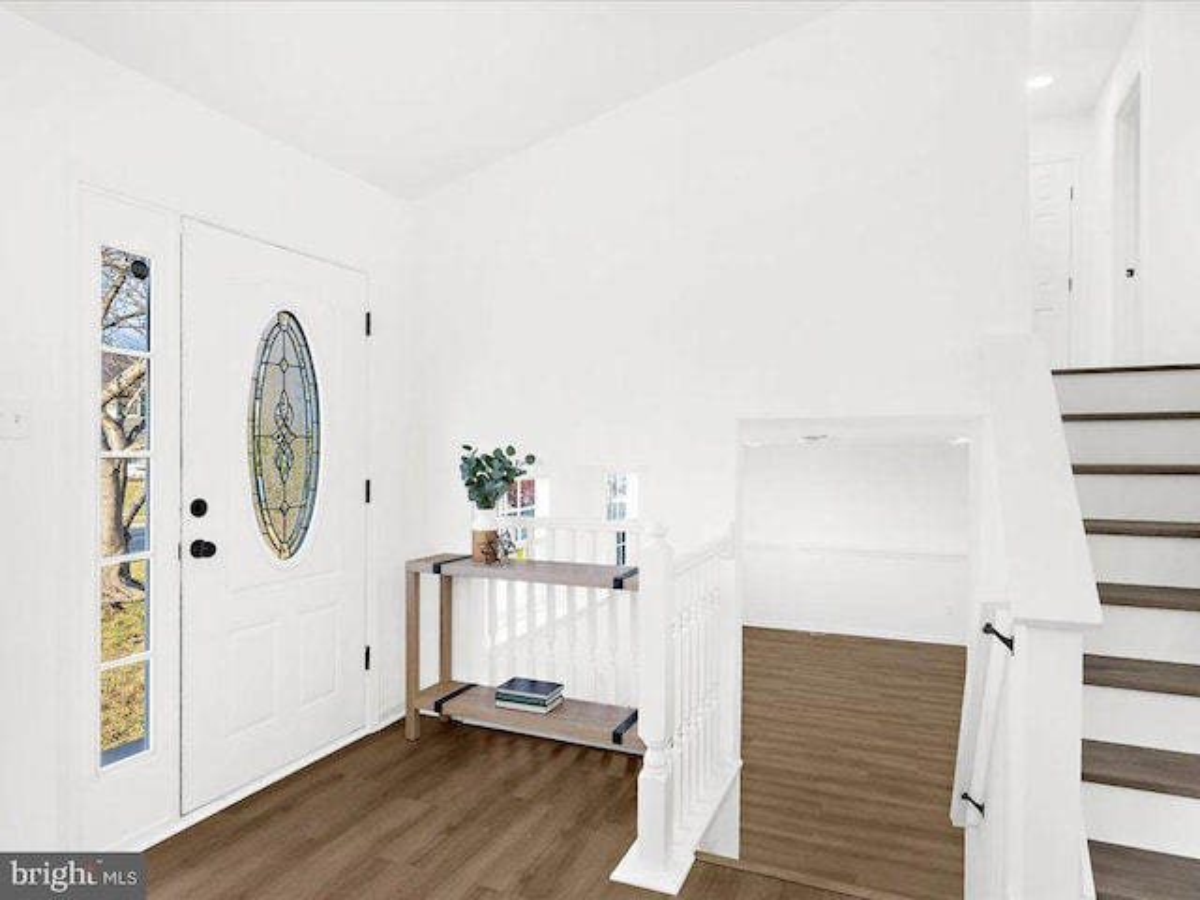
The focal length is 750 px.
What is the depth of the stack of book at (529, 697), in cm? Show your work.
Edge pixels: (494, 691), (563, 699)
Actual size ≈ 30.2 cm
Apparent size = sqrt((563 - 494)^2 + (699 - 691)^2) = 69 px
Depth = focal length * actual size / apparent size = 750 * 30.2 / 69 = 328.3 cm
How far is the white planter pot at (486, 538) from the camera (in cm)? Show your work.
Edge pixels: (487, 509), (485, 563)
Actual size ≈ 24.7 cm
Apparent size = sqrt((487 - 485)^2 + (563 - 509)^2) = 54 px
Depth = focal length * actual size / apparent size = 750 * 24.7 / 54 = 343.1 cm
